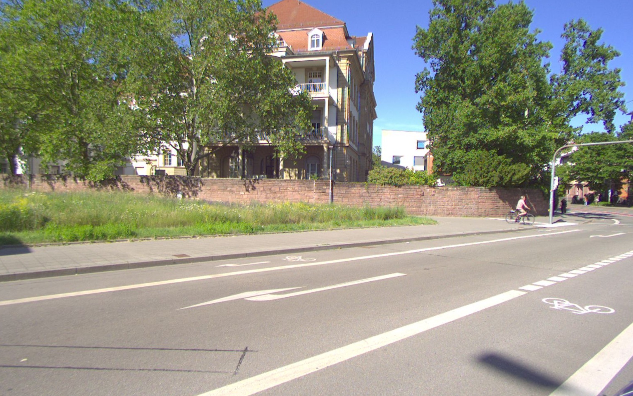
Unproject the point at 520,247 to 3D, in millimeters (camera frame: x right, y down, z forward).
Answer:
(6527, 1542, 13651)

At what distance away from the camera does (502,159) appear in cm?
3290

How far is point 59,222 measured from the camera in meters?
11.3

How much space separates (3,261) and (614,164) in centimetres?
9411

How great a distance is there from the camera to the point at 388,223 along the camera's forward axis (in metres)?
19.7

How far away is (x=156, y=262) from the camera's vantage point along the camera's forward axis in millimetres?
8828

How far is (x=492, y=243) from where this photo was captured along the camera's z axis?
1461 centimetres

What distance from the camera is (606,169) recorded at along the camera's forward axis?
83158mm

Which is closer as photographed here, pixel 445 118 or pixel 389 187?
pixel 389 187

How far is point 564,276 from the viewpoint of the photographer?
8646 mm

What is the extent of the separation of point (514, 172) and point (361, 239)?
22.8m

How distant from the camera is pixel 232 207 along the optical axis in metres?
18.1

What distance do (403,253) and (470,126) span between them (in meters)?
27.2

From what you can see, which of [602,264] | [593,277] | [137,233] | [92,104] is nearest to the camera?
[593,277]

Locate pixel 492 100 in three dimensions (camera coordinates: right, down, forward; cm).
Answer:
(1374, -732, 3321)

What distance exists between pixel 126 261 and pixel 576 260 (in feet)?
36.4

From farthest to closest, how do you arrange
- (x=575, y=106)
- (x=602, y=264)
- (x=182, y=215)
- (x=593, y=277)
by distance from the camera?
(x=575, y=106)
(x=182, y=215)
(x=602, y=264)
(x=593, y=277)

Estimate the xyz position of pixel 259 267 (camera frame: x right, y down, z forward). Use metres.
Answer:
(-1.23, 1.45, 8.81)

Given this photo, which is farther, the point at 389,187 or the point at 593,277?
the point at 389,187

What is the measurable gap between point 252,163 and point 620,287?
38.6 meters

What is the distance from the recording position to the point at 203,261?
30.8ft

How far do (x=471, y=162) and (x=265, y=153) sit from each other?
20823 millimetres
